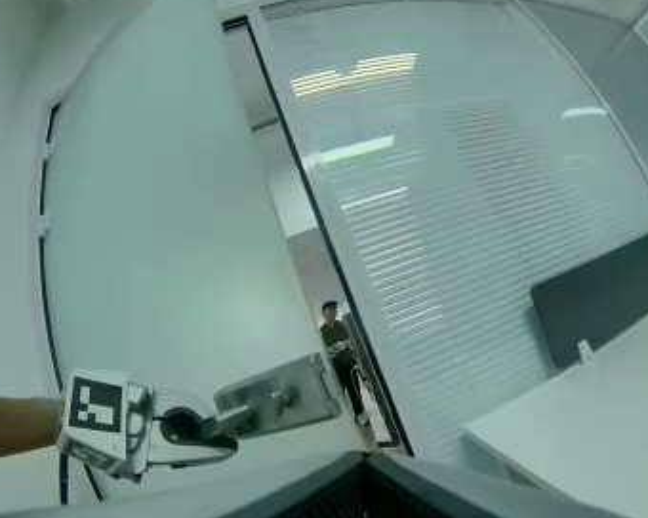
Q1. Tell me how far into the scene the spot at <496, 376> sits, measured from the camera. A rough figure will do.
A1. 23 inches.

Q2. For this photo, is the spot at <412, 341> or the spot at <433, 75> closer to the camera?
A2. The spot at <412, 341>.

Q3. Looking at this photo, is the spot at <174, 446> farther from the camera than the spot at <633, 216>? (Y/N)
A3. N.

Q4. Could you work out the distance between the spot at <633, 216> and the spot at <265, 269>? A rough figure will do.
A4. 48 inches.

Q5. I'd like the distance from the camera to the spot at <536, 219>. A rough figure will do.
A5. 27 inches.

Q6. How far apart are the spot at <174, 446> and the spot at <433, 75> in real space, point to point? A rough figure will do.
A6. 44 inches.

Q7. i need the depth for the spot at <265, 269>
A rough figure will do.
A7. 27 inches.

